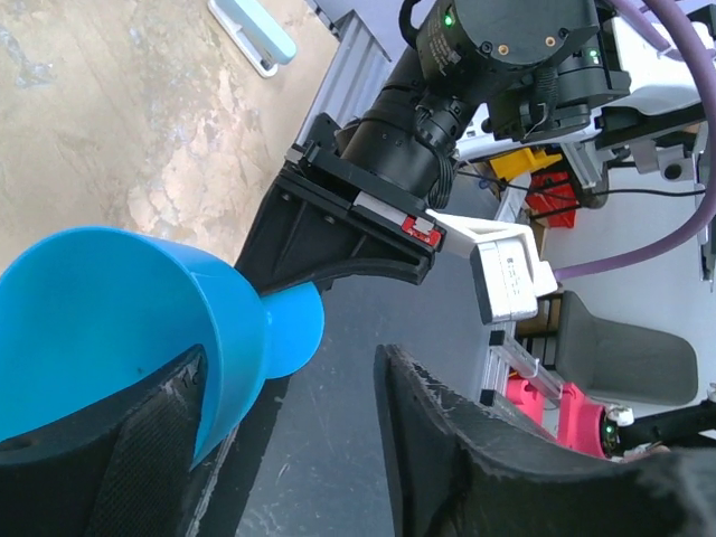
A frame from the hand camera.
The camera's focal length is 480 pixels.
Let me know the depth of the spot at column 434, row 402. 0.100 m.
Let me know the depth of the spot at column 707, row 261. 0.658 m.
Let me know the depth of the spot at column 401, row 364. 0.129 m.
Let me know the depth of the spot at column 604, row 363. 2.344 m.
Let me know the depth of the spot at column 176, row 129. 0.478 m.
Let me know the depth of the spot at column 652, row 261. 2.601 m.
